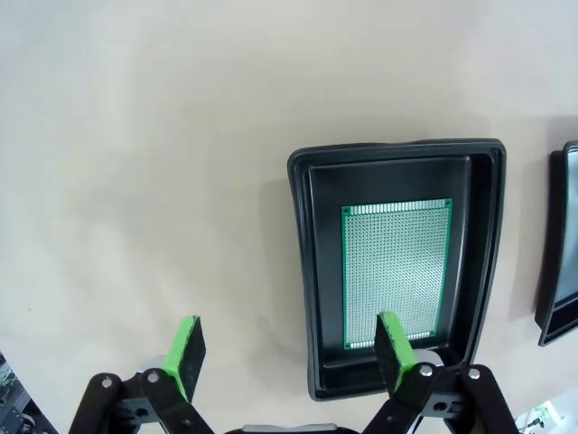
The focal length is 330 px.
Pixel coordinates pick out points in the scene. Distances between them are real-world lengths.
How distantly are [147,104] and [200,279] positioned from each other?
12.8cm

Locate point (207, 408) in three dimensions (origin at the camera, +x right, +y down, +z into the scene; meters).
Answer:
(-0.082, 0.184, 0.276)

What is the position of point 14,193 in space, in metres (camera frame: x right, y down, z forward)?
(-0.233, -0.023, 0.203)

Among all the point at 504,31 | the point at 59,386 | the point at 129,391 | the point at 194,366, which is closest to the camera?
the point at 129,391

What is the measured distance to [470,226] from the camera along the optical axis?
21.1cm

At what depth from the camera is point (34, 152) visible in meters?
0.193

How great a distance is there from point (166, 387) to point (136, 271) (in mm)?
149

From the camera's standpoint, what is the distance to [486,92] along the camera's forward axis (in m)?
0.187

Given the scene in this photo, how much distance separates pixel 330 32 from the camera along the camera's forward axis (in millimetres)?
176

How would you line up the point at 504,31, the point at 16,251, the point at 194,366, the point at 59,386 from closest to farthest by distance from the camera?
the point at 194,366 < the point at 504,31 < the point at 16,251 < the point at 59,386

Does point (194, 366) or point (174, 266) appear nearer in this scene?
point (194, 366)

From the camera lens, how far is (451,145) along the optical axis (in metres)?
0.170

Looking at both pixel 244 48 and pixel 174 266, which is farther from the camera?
pixel 174 266

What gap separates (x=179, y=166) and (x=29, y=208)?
146 millimetres

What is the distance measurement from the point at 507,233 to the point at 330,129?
16.6 cm

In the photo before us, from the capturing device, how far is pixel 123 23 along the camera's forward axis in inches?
6.63

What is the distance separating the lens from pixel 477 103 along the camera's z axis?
0.190m

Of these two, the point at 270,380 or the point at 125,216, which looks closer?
the point at 125,216

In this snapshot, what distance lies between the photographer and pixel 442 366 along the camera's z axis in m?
0.105

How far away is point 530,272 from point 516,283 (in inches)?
0.72

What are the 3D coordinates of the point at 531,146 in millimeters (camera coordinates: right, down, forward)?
(187, -58, 199)

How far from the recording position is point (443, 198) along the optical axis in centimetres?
21.1

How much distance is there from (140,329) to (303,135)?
0.203 meters
